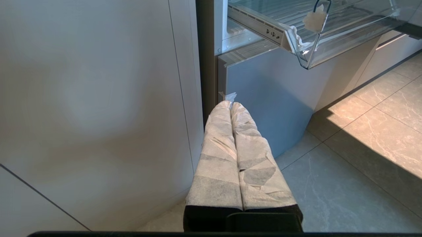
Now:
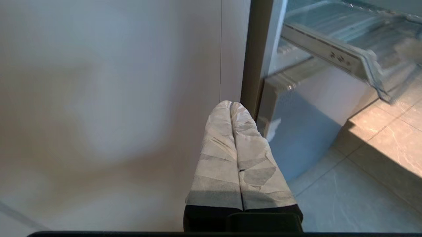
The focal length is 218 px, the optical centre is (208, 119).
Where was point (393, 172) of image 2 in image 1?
[365, 156]
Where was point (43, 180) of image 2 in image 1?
[21, 134]
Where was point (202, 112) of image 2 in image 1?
[163, 84]
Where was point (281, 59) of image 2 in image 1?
[233, 39]
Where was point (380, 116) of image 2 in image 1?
[358, 105]
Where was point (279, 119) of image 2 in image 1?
[234, 93]
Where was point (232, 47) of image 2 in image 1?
[182, 25]
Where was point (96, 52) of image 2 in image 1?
[56, 21]
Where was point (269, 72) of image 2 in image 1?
[222, 50]
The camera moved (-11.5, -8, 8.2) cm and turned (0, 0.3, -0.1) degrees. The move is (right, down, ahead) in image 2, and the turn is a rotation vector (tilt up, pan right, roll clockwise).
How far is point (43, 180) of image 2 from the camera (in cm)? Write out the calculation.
Same point in image 1: (21, 134)
Lens distortion: small
With the camera's turn undone = (21, 134) rotated by (0, -0.3, 0.1) degrees = (19, 134)
Parallax in y = 134 - 180 = -46 px
Pixels from centre = 134 - 119 = 15 px
Depth = (focal length × move down - pixels from centre × move ahead) / parallax = (218 × (-8) - 15 × 8.2) / (-46) = (-1744 - 123) / (-46) = -1867 / (-46) = 40.6 cm
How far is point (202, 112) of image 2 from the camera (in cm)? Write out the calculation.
Same point in image 1: (163, 84)
Lens distortion: small
With the camera's turn undone = (163, 84) rotated by (0, -0.3, 0.1) degrees = (162, 84)
Parallax in x = 162 - 202 = -40 px
Pixels from centre = 162 - 208 = -46 px
Depth = (focal length × move right - pixels from centre × move ahead) / parallax = (218 × (-11.5) - (-46) × 8.2) / (-40) = (-2507 - (-377.2)) / (-40) = -2129.8 / (-40) = 53.2 cm
